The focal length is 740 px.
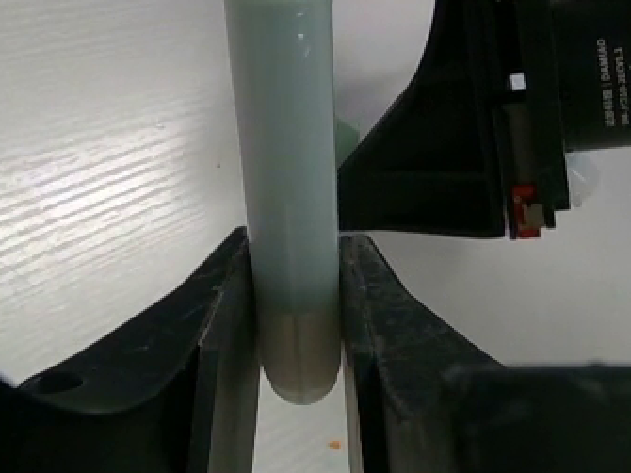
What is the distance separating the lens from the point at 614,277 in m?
0.384

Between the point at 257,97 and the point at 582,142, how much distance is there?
0.183 metres

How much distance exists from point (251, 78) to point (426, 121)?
0.591 ft

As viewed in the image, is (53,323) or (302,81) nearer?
(302,81)

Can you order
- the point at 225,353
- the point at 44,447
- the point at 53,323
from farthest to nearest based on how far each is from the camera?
the point at 53,323, the point at 225,353, the point at 44,447

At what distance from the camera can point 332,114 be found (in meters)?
0.103

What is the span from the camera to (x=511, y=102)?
9.49 inches

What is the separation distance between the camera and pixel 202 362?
8.4cm

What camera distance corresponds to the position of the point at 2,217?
25.4 cm

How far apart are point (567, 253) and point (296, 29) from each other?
0.315m

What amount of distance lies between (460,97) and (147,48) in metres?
0.133

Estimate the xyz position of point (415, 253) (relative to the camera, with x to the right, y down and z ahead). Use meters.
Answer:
(0.044, 0.007, 0.329)

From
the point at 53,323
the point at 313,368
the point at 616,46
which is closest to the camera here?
the point at 313,368

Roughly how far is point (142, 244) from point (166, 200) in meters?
0.020

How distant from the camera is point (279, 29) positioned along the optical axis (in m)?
0.090

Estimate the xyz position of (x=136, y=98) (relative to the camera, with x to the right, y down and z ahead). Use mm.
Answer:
(-72, -55, 293)

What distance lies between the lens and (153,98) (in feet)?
0.972

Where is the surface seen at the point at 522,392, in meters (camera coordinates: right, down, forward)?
(0.009, 0.007, 0.034)

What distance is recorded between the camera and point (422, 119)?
0.874 ft

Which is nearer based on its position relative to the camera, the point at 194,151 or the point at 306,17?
the point at 306,17

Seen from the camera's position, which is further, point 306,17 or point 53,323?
point 53,323

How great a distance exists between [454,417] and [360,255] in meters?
0.092

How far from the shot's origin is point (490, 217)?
267 millimetres
